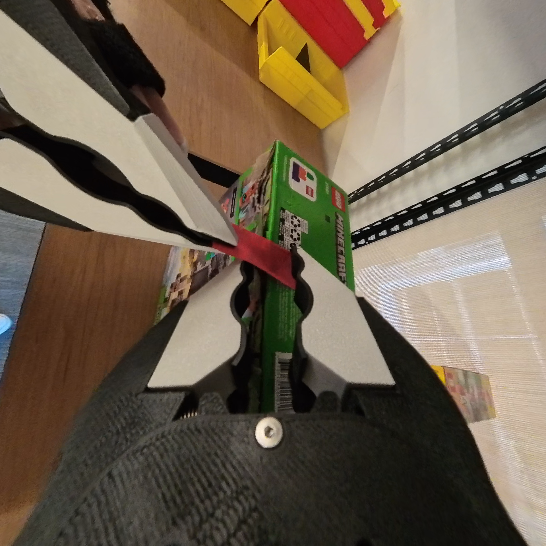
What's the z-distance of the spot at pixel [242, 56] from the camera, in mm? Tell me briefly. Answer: Roughly 616 millimeters from the viewpoint.
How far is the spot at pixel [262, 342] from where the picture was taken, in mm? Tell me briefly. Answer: Somewhere near 121 millimeters.
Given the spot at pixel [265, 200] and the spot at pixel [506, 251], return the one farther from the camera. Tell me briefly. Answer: The spot at pixel [506, 251], by depth.
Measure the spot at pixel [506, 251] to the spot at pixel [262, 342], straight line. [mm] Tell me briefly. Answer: They're about 501 millimeters apart.
